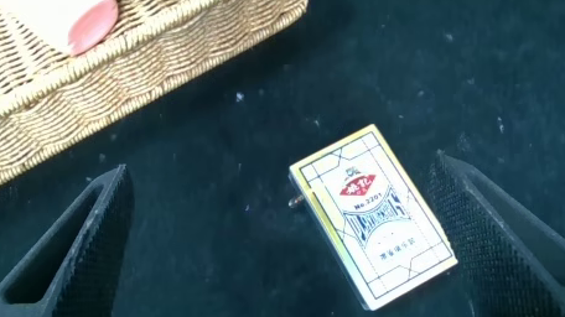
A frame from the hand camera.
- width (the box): 61 millimeters
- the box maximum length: 97 millimeters
